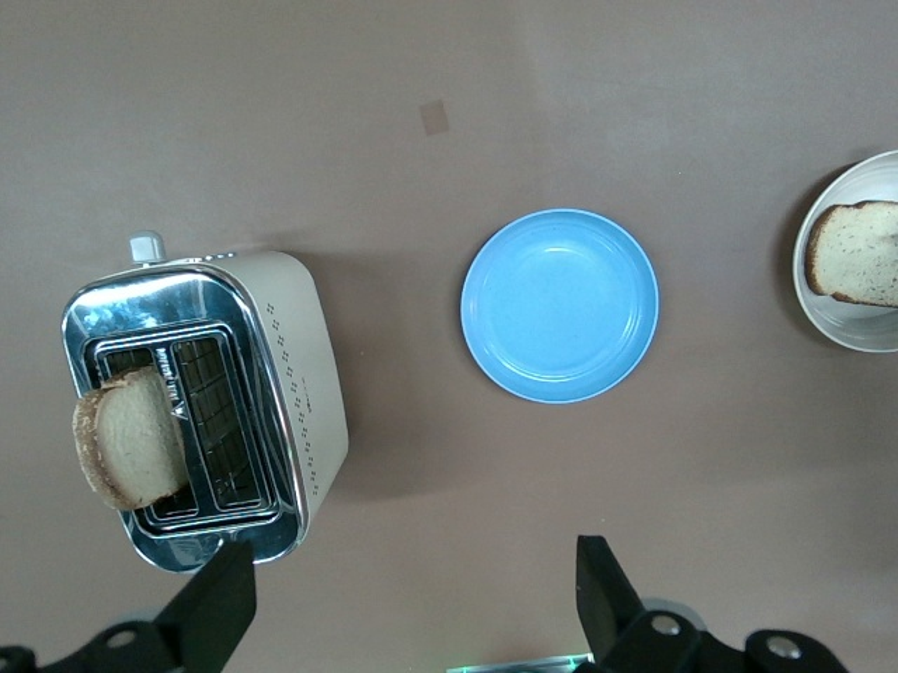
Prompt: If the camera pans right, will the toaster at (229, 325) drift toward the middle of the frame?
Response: no

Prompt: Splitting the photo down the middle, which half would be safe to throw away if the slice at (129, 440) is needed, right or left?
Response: right

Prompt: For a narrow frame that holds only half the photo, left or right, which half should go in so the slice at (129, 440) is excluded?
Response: right

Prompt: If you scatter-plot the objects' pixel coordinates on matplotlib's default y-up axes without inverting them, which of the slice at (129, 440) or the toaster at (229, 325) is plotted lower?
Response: the toaster

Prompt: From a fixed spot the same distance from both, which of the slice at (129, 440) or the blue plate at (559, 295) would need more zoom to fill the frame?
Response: the slice

